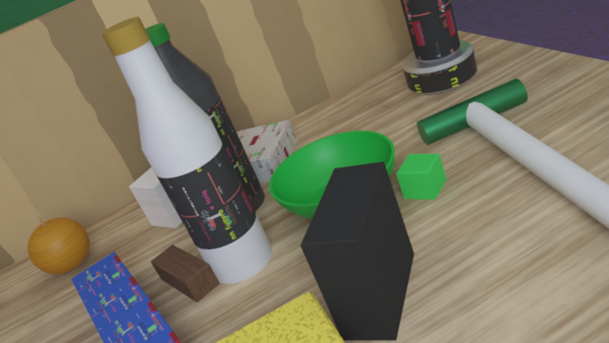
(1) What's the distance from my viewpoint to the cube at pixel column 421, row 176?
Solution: 50.0 cm.
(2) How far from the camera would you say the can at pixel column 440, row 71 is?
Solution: 66.0 cm.
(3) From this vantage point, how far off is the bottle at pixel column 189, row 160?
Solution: 44.9 cm.
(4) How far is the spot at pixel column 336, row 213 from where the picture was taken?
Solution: 38.1 cm.
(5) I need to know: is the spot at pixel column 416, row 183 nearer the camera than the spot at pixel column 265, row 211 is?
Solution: Yes.
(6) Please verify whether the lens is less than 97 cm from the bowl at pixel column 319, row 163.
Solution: Yes.
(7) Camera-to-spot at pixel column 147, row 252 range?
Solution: 60.4 cm.
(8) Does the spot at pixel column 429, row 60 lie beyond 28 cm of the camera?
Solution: Yes.
